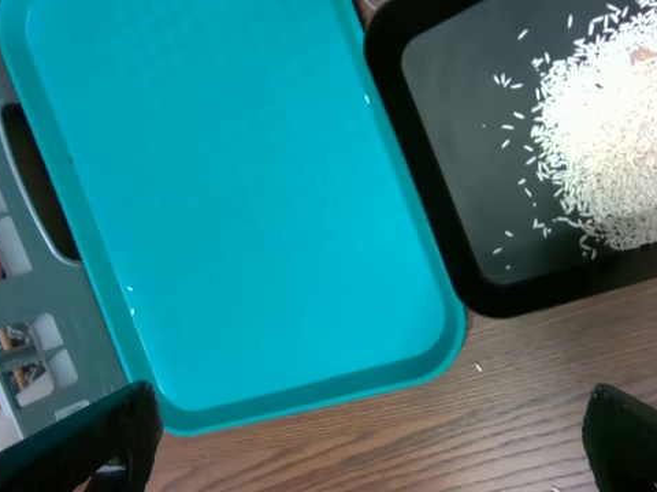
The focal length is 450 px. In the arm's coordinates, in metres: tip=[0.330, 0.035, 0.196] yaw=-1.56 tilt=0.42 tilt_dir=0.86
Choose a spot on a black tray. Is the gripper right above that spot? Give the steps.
Black tray: at (466, 172)
Going straight down, the gripper lands at: (472, 253)
Gap right in the image: about -0.006 m
Gap up in the image: about 0.050 m
Image right, in the arm's axes = (cos(yaw), sin(yaw)) = (cos(-1.56), sin(-1.56)) = (0.011, -1.000)
Image up, in the arm's axes = (-sin(yaw), cos(yaw)) = (1.000, 0.011)
Move = gap right * image right + gap up * image up = -0.006 * (0.011, -1.000) + 0.050 * (1.000, 0.011) = (0.050, 0.007) m
New position = tip + move = (0.330, 0.035) + (0.050, 0.007) = (0.380, 0.042) m
Distance to move = sqrt(0.050^2 + 0.007^2) = 0.050 m
Lined up (within 0.02 m)? 0.050 >= 0.02, so no
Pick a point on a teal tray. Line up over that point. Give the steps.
Teal tray: at (284, 312)
Going straight down, the gripper lands at: (472, 253)
Gap right in the image: about -0.140 m
Gap up in the image: about -0.054 m
Image right, in the arm's axes = (cos(yaw), sin(yaw)) = (cos(-1.56), sin(-1.56)) = (0.011, -1.000)
Image up, in the arm's axes = (-sin(yaw), cos(yaw)) = (1.000, 0.011)
Move = gap right * image right + gap up * image up = -0.140 * (0.011, -1.000) + (-0.054) * (1.000, 0.011) = (-0.056, 0.139) m
New position = tip + move = (0.330, 0.035) + (-0.056, 0.139) = (0.274, 0.174) m
Distance to move = sqrt((-0.056)^2 + 0.139^2) = 0.150 m
Already lined up (within 0.02 m)? 0.150 >= 0.02, so no
